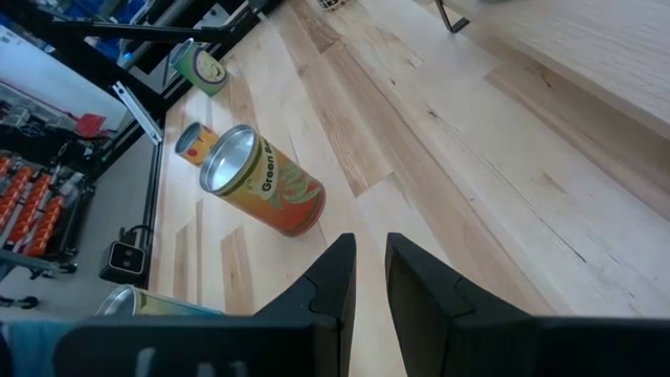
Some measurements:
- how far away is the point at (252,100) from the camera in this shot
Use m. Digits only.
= 0.550
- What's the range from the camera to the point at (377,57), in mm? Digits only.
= 410
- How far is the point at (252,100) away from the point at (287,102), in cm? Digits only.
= 9.6
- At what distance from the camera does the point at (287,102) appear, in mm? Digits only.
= 483
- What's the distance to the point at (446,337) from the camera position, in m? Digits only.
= 0.060
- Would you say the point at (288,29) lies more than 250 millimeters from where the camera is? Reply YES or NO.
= YES
